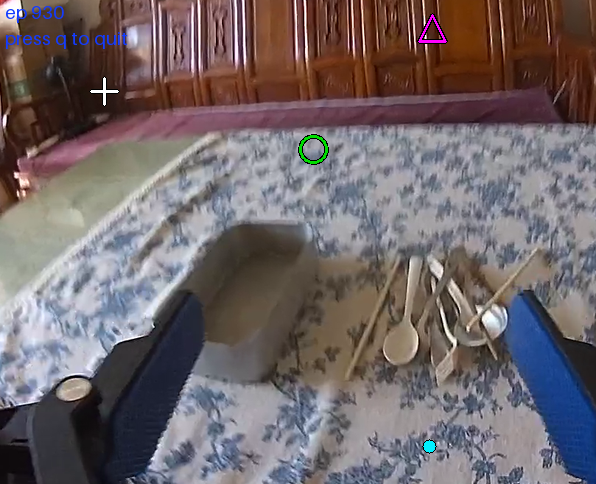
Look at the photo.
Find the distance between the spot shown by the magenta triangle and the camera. Its depth is about 138 cm.
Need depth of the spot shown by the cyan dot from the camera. Estimated at 33 cm.
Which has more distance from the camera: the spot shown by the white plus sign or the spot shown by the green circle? I'd go with the spot shown by the white plus sign.
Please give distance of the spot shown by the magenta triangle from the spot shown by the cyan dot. Straight line: 142 cm.
